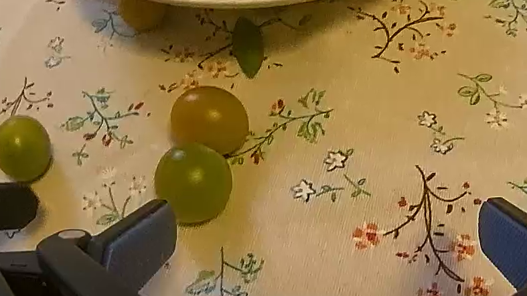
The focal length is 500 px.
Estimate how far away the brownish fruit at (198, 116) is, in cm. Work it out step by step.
Physical span ~ 3.3 cm
Edges: (170, 110), (248, 127)
Span in pixels = sqrt((248 - 170)**2 + (127 - 110)**2) = 80 px
Depth = focal length * physical span / span in pixels = 500 * 3.3 / 80 = 20.6 cm
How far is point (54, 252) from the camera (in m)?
0.07
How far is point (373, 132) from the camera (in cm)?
20.4
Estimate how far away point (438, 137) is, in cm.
20.4
